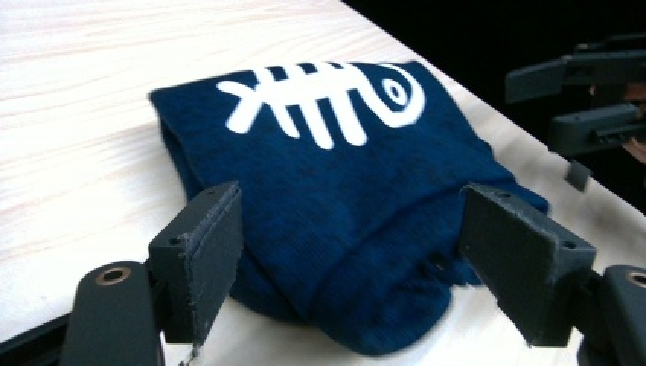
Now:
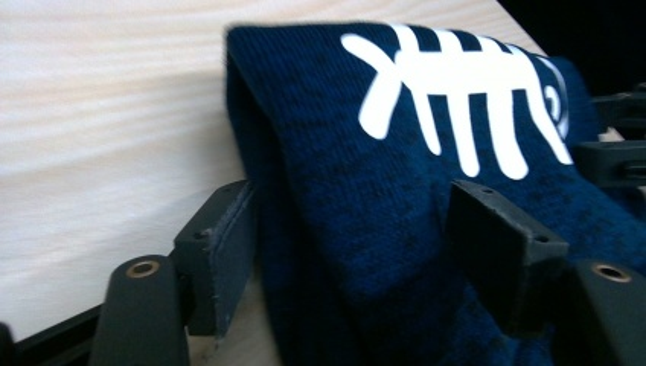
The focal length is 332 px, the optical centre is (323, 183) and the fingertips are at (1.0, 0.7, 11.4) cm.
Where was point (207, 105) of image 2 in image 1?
[153, 143]
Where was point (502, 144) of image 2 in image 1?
[345, 125]
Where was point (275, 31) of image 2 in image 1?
[176, 89]
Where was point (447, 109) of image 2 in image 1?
[300, 111]
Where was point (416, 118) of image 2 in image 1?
[275, 119]
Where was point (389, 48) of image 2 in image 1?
[250, 83]
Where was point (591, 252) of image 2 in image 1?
[408, 181]
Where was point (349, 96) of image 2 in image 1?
[221, 114]
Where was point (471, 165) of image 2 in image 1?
[326, 142]
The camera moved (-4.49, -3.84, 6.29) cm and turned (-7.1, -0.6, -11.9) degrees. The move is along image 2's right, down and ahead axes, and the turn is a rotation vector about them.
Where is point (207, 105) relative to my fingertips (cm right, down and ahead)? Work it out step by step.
Same point in image 1: (153, 143)
Lens distortion: small
Corrected for the turn = (153, 143) rotated by (7.1, 0.6, 11.9) degrees = (169, 66)
Parallax in y = 66 − 105 = -39 px
Pixels from centre = 66 − 183 = -117 px
Depth = (focal length × move down − pixels from centre × move ahead) ÷ parallax = (332 × (-3.84) − (-117) × 6.29) ÷ (-39) = (-1274.88 − (-735.93)) ÷ (-39) = -538.95 ÷ (-39) = 13.8 cm
Right of the camera = (x − centre x) × depth ÷ focal length = (207 − 323) × 13.8 ÷ 332 = -4.8 cm
Down from the camera = (y − centre y) × depth ÷ focal length = (105 − 183) × 13.8 ÷ 332 = -3.2 cm
Offset = (right, down, depth) − fingertips = (-4.8, -3.2, 13.8) − (1.0, 0.7, 11.4) = (-5.8, -3.9, 2.4) cm
Between the fingers? no
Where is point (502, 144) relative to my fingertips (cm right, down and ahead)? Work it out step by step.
Same point in image 1: (345, 125)
Lens distortion: small
Corrected for the turn = (345, 125) rotated by (7.1, 0.6, 11.9) degrees = (365, 88)
Parallax in x = 365 − 502 = -137 px
Pixels from centre = 365 − 323 = 42 px
Depth = (focal length × move right − pixels from centre × move ahead) ÷ parallax = (332 × (-4.49) − 42 × 6.29) ÷ (-137) = (-1490.68 − 264.18) ÷ (-137) = -1754.86 ÷ (-137) = 12.8 cm
Right of the camera = (x − centre x) × depth ÷ focal length = (502 − 323) × 12.8 ÷ 332 = 6.9 cm
Down from the camera = (y − centre y) × depth ÷ focal length = (144 − 183) × 12.8 ÷ 332 = -1.5 cm
Offset = (right, down, depth) − fingertips = (6.9, -1.5, 12.8) − (1.0, 0.7, 11.4) = (5.9, -2.2, 1.4) cm
Between the fingers? no
